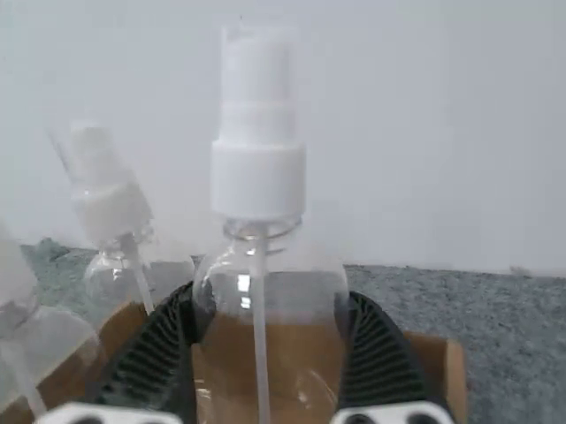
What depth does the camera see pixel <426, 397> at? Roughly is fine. 8 centimeters
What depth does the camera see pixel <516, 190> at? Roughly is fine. 27 centimeters
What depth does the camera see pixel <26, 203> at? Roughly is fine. 44 centimeters
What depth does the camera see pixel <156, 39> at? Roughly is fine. 31 centimeters
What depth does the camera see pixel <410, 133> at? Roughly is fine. 28 centimeters
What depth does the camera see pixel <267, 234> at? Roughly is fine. 10 centimeters
